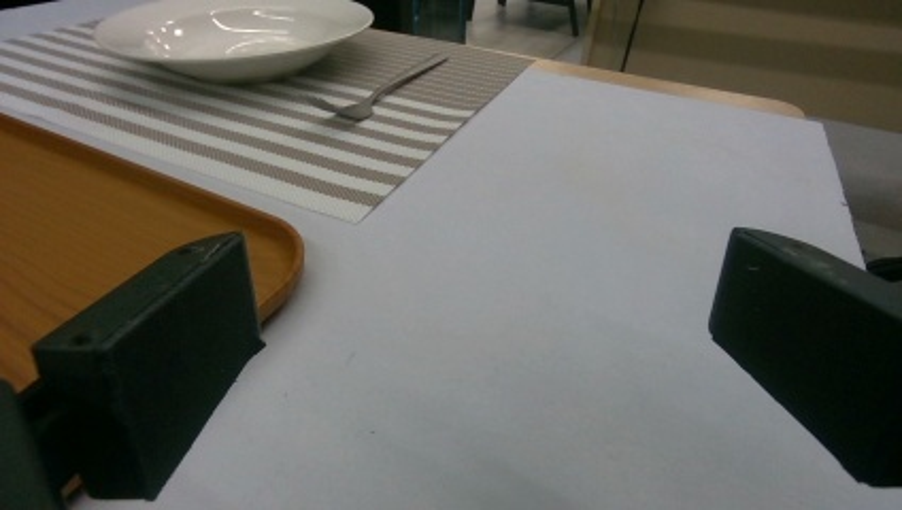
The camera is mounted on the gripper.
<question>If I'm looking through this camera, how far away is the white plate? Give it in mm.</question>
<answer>422</answer>
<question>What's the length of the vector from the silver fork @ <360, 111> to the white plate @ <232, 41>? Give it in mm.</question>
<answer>192</answer>
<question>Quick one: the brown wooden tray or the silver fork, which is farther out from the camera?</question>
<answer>silver fork</answer>
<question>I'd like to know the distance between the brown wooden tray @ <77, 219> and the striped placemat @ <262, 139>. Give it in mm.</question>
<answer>111</answer>
